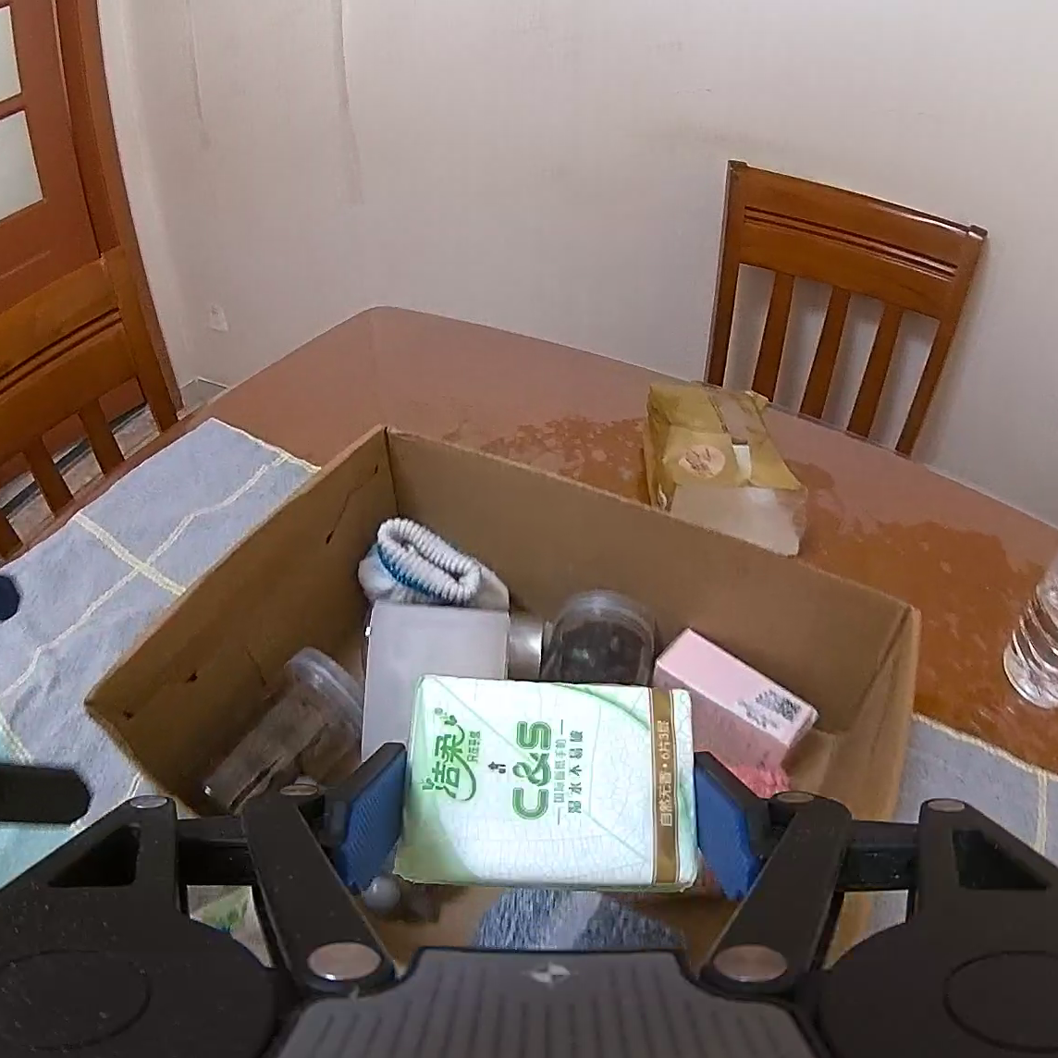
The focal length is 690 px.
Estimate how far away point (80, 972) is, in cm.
4.6
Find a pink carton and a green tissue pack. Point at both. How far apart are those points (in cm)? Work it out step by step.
Pink carton: at (735, 700), depth ≈ 31.1 cm
Green tissue pack: at (546, 783), depth ≈ 12.2 cm
Difference in the image plane ≈ 8.8 cm
Depth difference = 31.1 - 12.2 = 18.9 cm
Total distance = sqrt(difference in the image plane^2 + depth difference^2) = sqrt(8.8^2 + 18.9^2) = 20.8 cm
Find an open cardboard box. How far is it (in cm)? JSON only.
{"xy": [240, 617], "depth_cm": 29.4}
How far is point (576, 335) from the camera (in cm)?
117.4
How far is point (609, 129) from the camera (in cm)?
88.2
